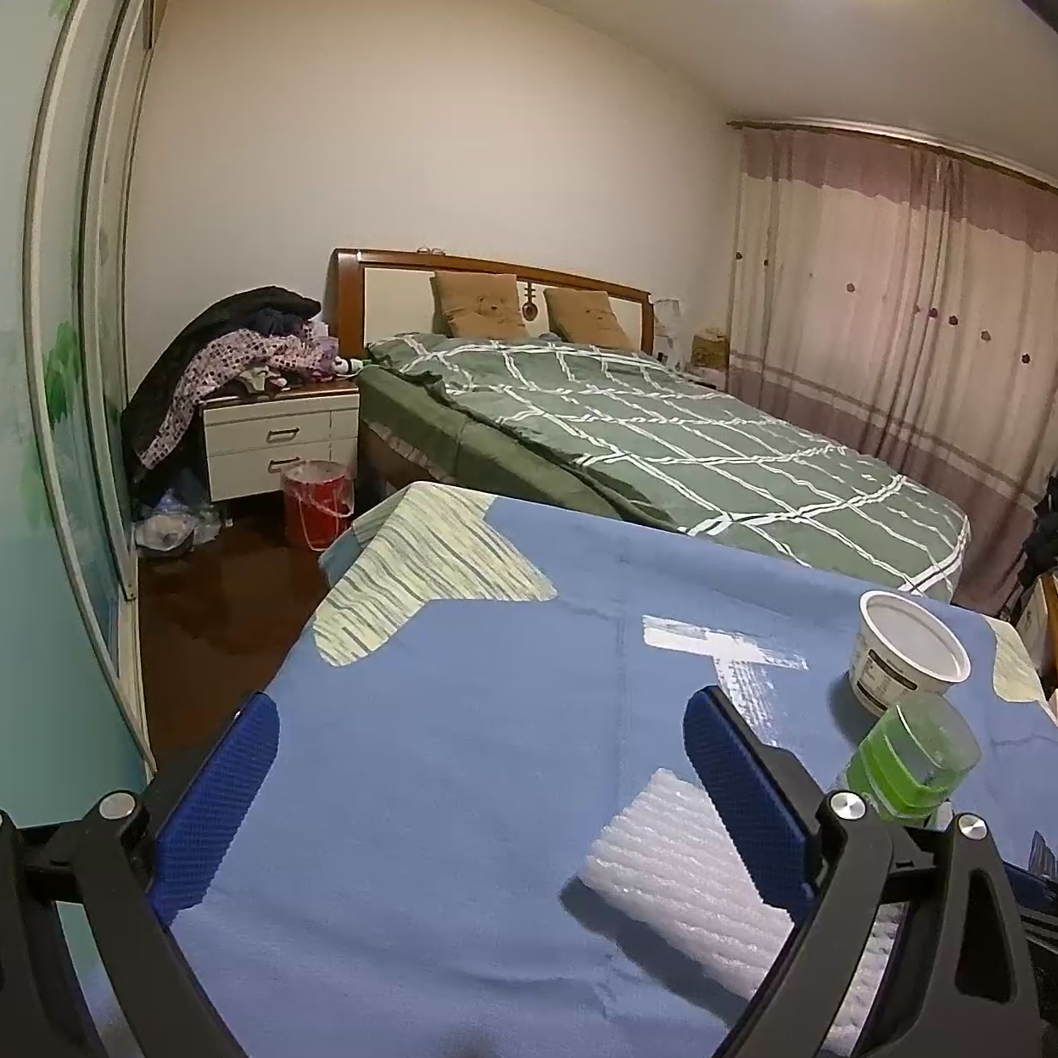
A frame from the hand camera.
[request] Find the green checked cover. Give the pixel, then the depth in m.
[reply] [650, 439], 1.40 meters
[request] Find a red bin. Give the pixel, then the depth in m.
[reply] [315, 502], 1.73 meters
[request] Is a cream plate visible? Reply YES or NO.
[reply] NO
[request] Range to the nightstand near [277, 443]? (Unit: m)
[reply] In this image, the depth of the nightstand near [277, 443] is roughly 1.74 meters.
